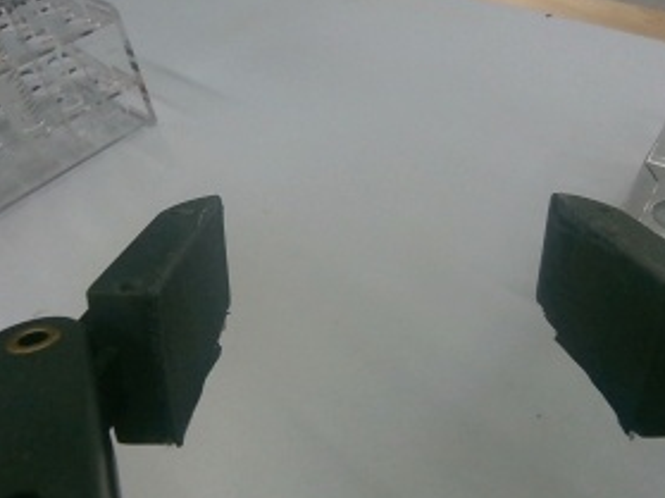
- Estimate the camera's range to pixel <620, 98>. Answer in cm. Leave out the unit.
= 31.0
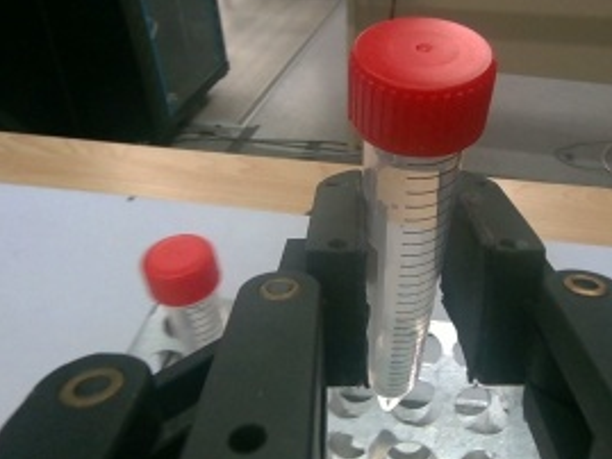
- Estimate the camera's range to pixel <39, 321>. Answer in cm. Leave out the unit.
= 31.2
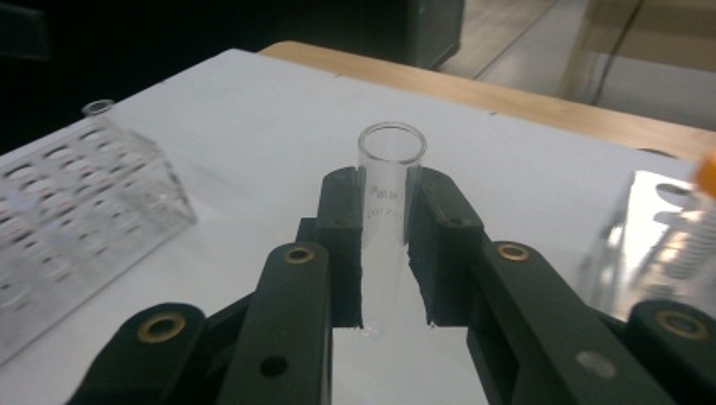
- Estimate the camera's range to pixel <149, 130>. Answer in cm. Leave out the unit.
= 39.7
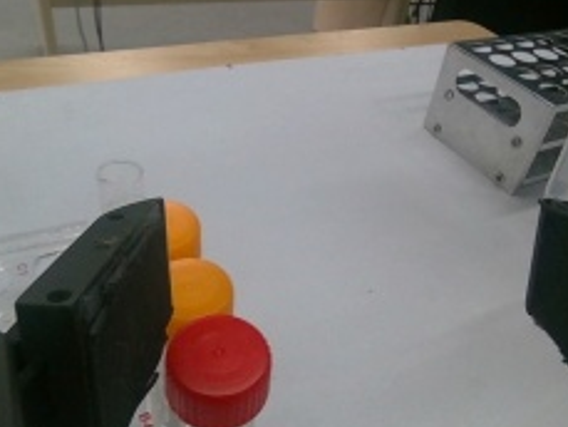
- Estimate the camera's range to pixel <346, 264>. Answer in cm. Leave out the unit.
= 31.2
